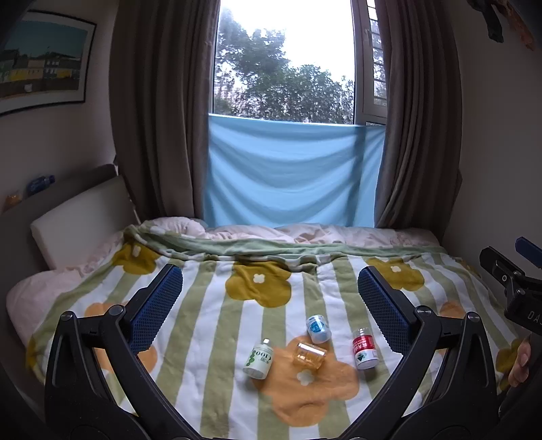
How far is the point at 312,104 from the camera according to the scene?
3.566ft

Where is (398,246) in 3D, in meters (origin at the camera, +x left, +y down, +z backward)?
(-0.669, 0.202, -0.939)

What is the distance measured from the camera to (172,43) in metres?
0.70

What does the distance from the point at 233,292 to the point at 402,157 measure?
3.493ft

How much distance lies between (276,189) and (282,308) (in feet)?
2.46

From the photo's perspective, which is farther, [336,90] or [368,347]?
[336,90]

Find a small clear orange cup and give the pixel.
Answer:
(309, 354)

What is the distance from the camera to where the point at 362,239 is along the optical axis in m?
1.00

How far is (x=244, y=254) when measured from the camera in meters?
0.84

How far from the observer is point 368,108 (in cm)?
105.2

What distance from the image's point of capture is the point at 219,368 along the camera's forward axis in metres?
0.42

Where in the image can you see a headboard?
(20, 236)

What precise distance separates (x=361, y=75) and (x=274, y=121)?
0.61 meters

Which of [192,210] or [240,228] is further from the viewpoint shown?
[192,210]

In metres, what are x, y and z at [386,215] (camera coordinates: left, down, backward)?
(-0.681, 0.043, -1.103)

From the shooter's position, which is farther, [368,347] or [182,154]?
[182,154]

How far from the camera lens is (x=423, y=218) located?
1.10 metres

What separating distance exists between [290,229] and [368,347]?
72.0 centimetres

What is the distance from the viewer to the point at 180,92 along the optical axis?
812mm
